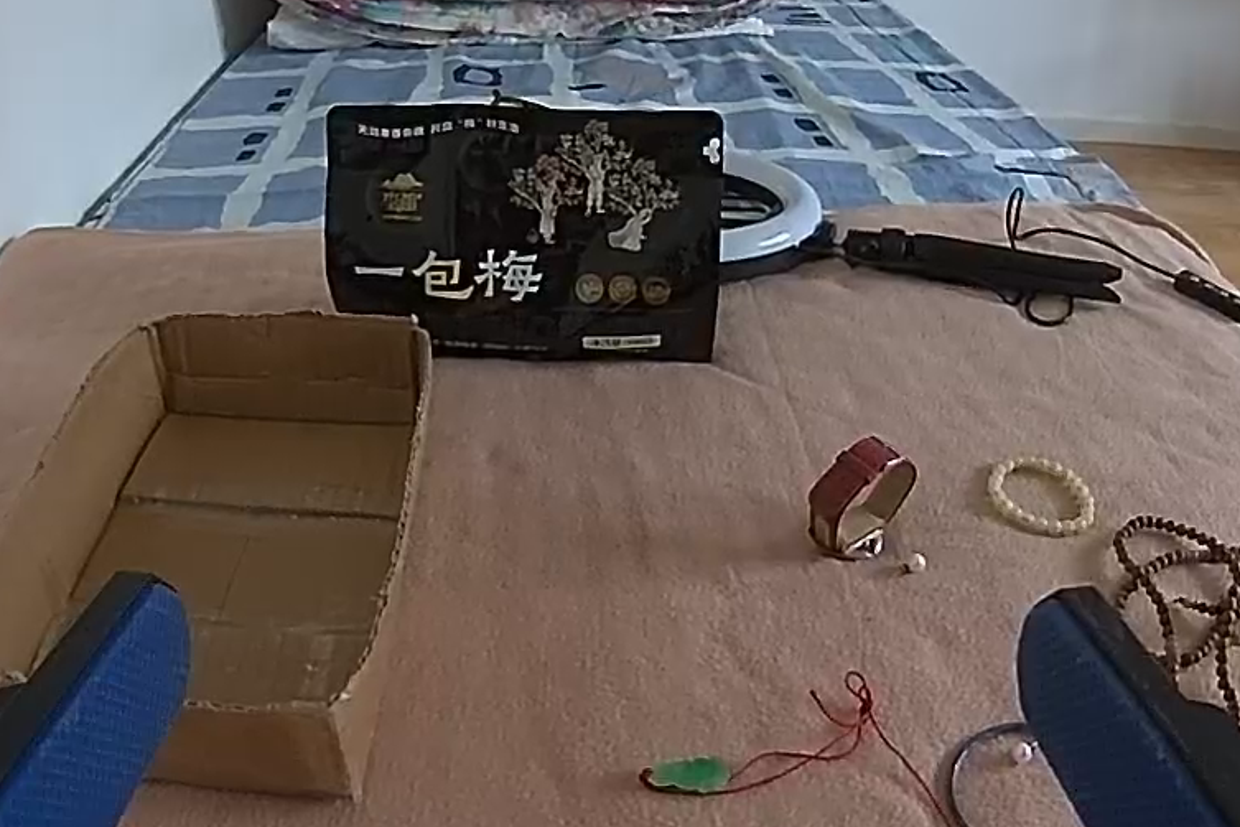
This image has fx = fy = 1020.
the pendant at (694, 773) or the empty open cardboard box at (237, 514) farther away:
empty open cardboard box
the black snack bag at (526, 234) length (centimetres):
23.6
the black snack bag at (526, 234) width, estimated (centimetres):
15.4
